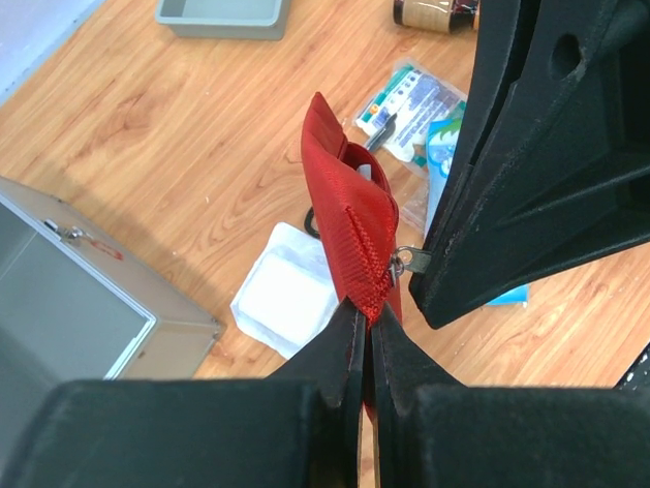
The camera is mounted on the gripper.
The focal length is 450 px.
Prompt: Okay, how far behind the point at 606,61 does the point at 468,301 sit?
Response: around 2.8cm

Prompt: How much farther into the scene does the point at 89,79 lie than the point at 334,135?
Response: around 38.8cm

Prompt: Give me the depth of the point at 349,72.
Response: around 47.8cm

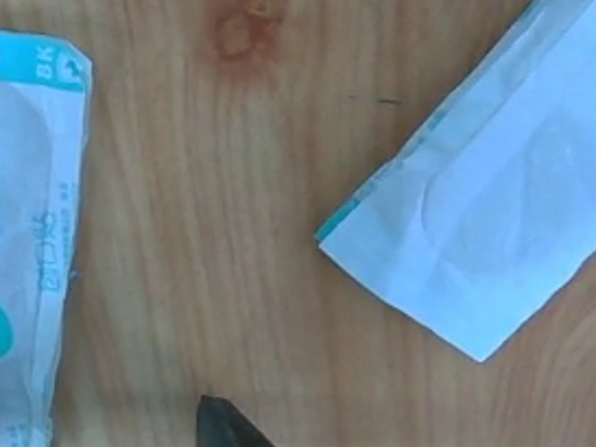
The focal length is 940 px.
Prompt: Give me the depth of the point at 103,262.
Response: around 13.9cm

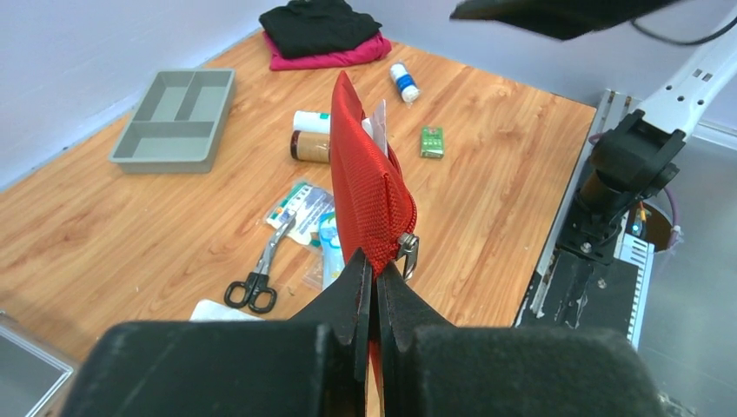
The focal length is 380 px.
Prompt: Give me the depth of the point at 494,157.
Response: around 60.4cm

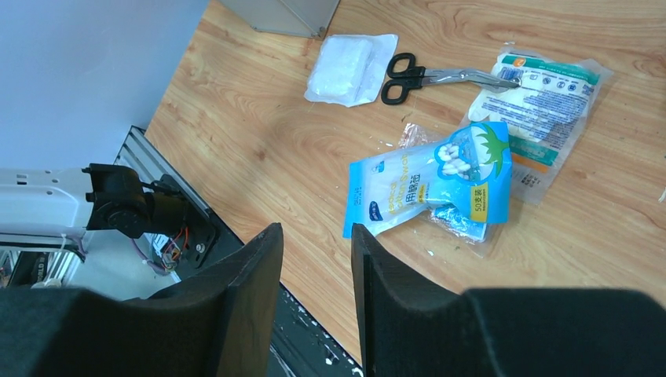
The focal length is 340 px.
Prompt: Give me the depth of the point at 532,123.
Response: around 29.3cm

